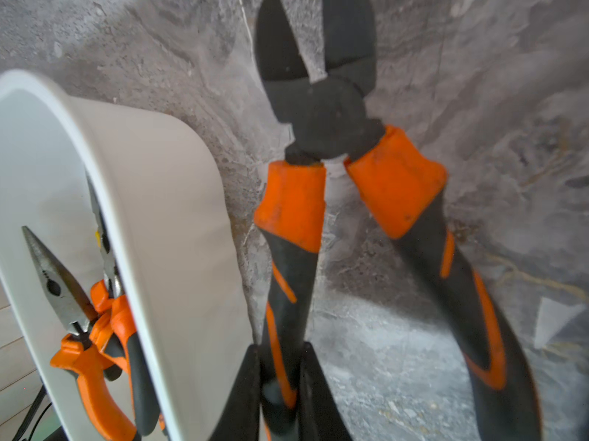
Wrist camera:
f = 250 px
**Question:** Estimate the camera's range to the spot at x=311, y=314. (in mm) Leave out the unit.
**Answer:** 130

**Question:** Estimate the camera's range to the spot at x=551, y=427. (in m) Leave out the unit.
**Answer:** 0.095

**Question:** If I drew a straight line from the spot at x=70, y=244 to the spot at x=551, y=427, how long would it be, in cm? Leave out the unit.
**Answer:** 27.7

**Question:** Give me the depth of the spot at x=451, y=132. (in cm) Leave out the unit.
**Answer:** 8.4

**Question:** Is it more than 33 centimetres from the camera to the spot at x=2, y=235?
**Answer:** no

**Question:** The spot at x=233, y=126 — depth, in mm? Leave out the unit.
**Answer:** 120

